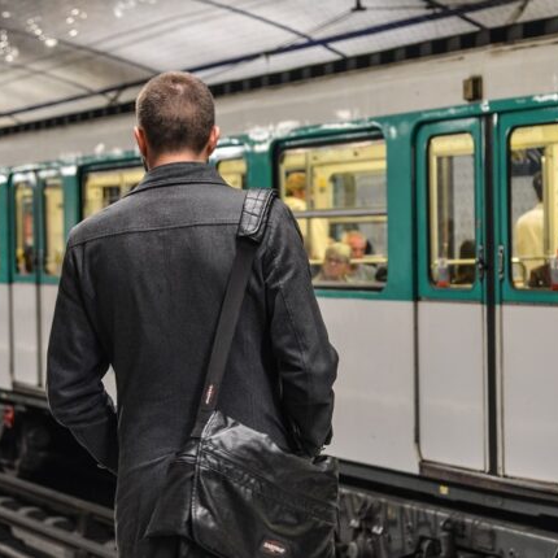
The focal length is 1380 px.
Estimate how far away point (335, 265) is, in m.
8.30
